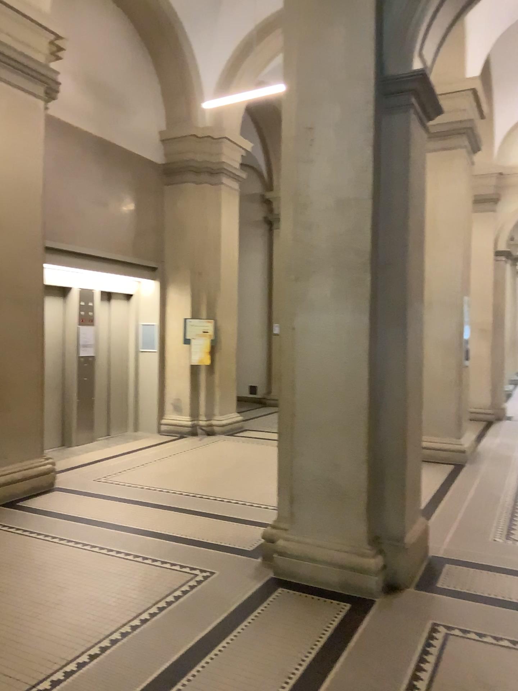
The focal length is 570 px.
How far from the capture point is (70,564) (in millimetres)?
3857

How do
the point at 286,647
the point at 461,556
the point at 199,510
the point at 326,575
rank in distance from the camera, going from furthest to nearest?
the point at 199,510
the point at 461,556
the point at 326,575
the point at 286,647

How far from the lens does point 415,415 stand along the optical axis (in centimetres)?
368

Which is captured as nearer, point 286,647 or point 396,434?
point 286,647

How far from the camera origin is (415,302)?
3648 millimetres

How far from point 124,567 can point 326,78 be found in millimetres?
3450

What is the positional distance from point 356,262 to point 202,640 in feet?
7.56

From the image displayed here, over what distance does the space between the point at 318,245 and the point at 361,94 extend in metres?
0.96

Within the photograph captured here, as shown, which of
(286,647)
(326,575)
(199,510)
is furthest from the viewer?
(199,510)

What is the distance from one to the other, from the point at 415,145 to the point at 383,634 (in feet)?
9.48

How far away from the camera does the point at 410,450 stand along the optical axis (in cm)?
368

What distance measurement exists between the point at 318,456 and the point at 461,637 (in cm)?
126

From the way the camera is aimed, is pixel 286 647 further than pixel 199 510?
No

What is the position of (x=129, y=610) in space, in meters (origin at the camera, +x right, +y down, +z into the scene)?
(-0.72, 1.53, 3.23)

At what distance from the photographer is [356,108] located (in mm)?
3584

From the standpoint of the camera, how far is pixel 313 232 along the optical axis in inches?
147

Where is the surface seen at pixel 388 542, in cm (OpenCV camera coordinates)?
(83, 130, 364)

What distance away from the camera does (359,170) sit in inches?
141

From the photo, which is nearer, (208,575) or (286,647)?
(286,647)

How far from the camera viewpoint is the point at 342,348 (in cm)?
362

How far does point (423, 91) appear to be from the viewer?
3.65 meters

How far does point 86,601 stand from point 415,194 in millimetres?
3176

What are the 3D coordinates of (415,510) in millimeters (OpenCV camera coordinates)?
(1033, 1129, 3766)
